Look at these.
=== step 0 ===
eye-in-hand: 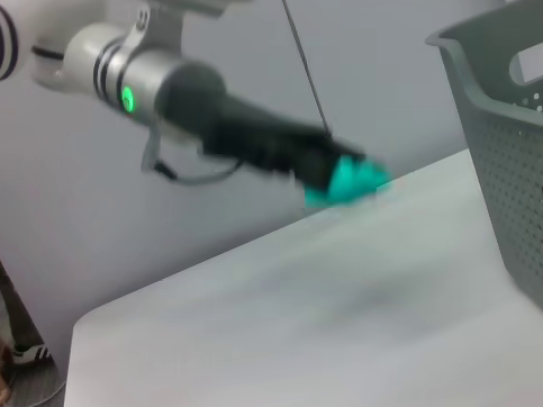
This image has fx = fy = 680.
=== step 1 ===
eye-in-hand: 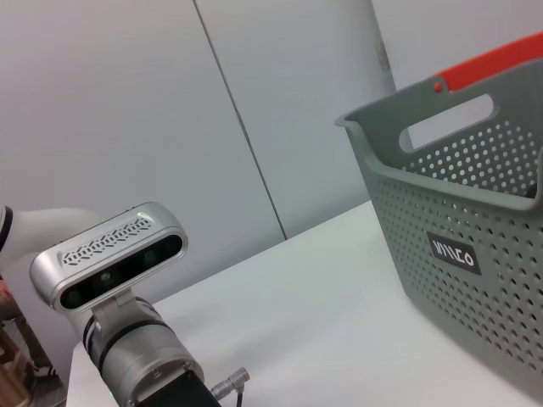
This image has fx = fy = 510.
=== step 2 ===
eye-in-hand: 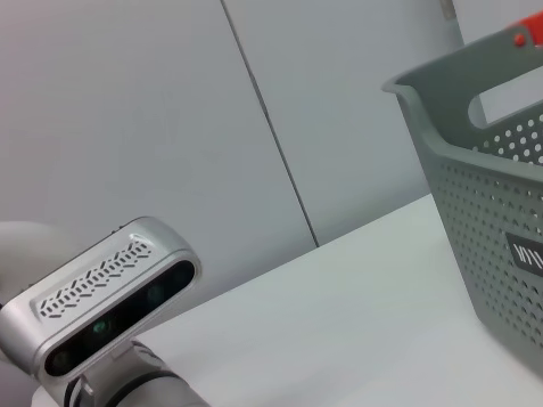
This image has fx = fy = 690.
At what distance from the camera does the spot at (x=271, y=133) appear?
approx. 0.842 meters
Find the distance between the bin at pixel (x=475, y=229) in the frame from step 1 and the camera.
approx. 0.317 meters
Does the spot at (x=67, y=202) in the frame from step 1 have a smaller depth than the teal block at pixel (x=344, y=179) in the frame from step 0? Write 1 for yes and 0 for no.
0
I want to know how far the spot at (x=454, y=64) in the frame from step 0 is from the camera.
approx. 0.424 meters
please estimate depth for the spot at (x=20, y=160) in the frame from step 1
approx. 0.747 meters
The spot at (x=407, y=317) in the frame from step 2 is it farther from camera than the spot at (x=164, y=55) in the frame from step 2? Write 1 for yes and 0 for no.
0
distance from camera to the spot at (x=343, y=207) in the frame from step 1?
approx. 0.901 meters
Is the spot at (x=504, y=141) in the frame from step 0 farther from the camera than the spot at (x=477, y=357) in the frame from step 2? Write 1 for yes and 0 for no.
0
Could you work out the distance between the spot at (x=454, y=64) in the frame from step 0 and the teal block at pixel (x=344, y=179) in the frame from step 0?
approx. 0.105 meters
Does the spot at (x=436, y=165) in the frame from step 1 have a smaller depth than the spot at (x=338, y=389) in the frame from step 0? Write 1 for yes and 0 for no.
0
